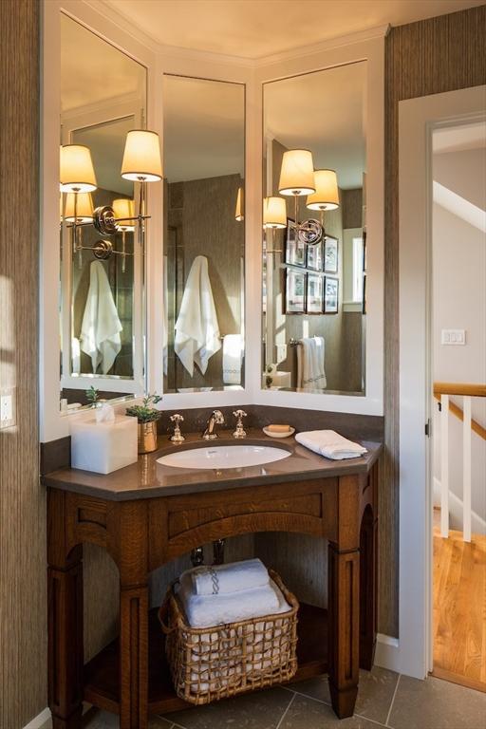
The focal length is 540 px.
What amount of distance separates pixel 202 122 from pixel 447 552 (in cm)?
280

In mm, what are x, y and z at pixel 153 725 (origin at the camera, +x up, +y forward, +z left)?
(-1225, 1816, 304)

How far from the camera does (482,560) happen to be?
3.20 metres

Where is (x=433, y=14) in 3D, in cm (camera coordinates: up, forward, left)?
(130, 199, -71)

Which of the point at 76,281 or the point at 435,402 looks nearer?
the point at 76,281

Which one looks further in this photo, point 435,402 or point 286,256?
point 435,402

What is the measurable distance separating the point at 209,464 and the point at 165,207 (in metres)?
1.06

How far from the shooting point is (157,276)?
2205 millimetres

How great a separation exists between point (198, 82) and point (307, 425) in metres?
1.52

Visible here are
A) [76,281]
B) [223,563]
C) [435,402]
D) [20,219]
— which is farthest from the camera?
[435,402]

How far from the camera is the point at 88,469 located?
1.72m

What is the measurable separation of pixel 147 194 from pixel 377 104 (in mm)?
976

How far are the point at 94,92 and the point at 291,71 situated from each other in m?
0.85

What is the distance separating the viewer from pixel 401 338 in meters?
2.09

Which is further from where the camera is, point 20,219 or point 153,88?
point 153,88

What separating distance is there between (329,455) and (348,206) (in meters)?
1.02

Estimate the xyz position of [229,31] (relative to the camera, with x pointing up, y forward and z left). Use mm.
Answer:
(1289, 2074, 53)

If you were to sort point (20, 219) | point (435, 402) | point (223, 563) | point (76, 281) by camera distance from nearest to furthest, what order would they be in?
point (20, 219)
point (76, 281)
point (223, 563)
point (435, 402)

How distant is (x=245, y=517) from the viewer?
1696 mm

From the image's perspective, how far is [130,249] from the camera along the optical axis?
7.06ft

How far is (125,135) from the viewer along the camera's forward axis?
2.07 metres

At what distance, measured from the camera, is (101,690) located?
5.62 feet

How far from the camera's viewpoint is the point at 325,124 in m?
2.22
